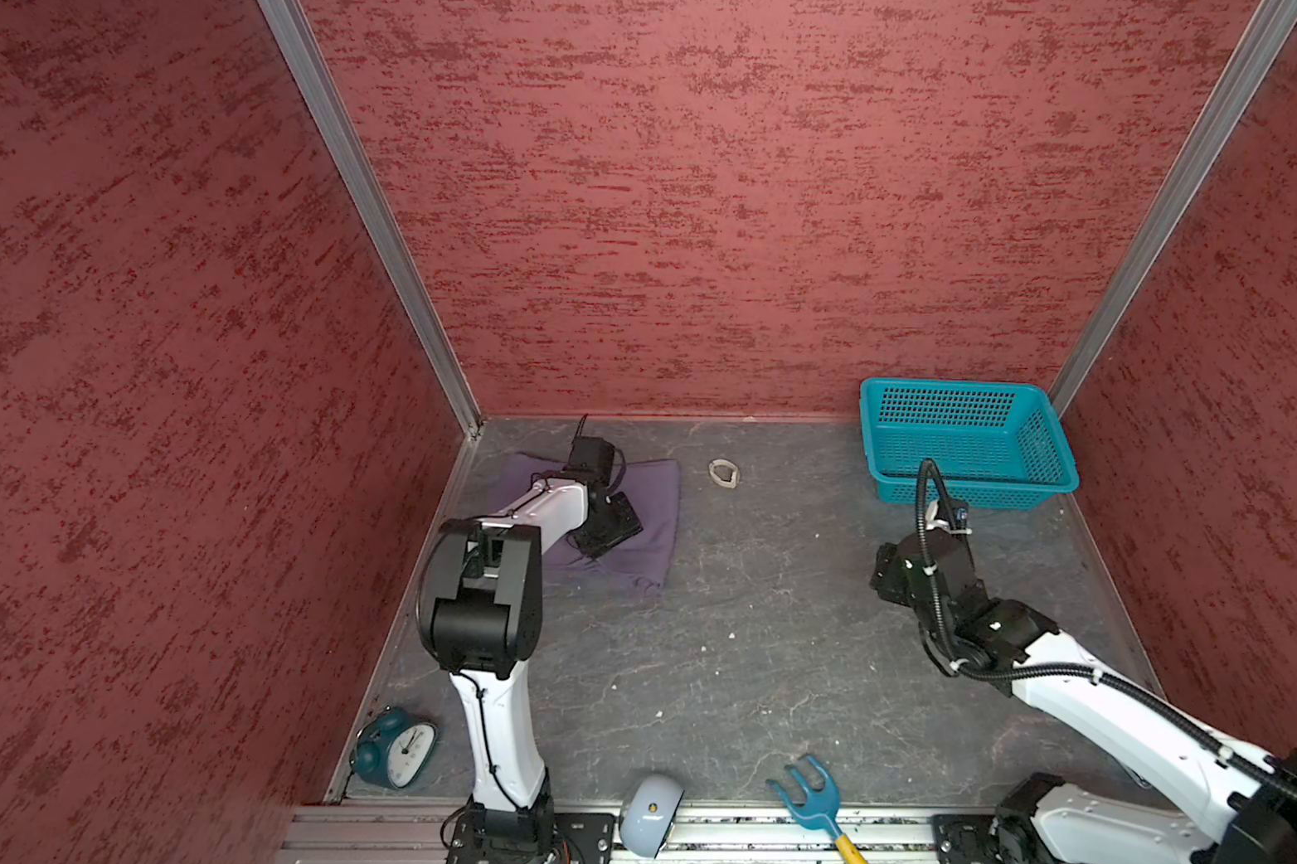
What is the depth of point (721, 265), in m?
0.99
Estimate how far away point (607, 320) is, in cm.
107.1
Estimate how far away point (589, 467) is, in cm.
84.3
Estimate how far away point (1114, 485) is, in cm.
106.7
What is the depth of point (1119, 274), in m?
1.00
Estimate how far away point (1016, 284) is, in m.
1.03
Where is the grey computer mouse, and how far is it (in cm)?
(649, 812), 69.6 cm
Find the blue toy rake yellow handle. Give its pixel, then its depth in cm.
(821, 807), 76.7 cm
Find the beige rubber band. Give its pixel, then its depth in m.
(731, 483), 1.117 m
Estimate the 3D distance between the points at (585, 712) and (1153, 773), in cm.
67.8
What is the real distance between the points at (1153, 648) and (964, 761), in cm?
39.8
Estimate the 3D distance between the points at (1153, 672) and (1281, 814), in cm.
64.0
